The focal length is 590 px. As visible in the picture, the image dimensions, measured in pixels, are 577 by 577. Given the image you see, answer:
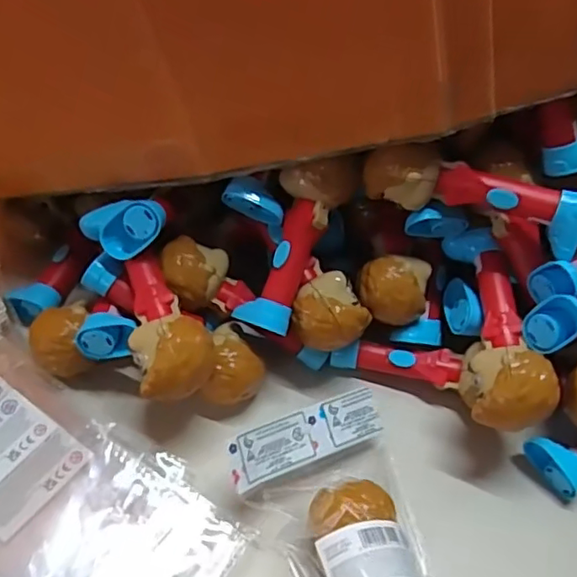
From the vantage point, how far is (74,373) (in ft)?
1.22

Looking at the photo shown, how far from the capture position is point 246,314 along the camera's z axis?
35.6cm

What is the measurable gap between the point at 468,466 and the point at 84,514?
22.2 cm

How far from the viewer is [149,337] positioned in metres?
0.32

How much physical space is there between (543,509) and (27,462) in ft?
0.98

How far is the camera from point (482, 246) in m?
0.37

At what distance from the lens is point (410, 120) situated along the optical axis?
1.015 ft

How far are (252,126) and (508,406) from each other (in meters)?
0.20

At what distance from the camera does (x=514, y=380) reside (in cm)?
30.8

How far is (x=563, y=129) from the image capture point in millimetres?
328

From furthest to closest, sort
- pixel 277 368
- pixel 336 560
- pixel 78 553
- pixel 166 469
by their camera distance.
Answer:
pixel 277 368, pixel 166 469, pixel 78 553, pixel 336 560

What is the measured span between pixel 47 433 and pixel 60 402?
0.071 feet

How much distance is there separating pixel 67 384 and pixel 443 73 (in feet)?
0.92

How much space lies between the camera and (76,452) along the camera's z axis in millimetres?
340

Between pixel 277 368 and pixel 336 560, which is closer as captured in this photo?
pixel 336 560

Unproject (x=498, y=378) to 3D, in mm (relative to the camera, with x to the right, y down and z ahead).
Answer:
(111, 47, 314)

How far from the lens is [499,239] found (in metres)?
0.36

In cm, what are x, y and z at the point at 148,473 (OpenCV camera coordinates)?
(-7.9, 10.4, 33.6)

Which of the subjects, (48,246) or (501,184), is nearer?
(501,184)

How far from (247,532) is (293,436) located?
5.6cm

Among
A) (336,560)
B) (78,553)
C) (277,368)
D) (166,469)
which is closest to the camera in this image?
(336,560)

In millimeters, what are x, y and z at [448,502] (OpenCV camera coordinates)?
(94, 125, 348)
